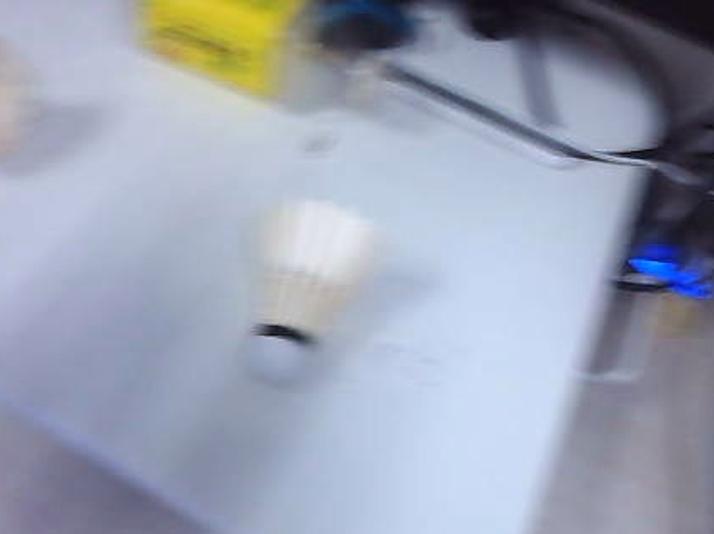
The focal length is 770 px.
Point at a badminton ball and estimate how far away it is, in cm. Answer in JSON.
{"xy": [317, 248], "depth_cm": 36.7}
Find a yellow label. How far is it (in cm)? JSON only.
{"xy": [219, 19], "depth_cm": 44.4}
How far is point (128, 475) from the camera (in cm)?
33.7
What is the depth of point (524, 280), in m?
0.445
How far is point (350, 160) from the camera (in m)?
0.473
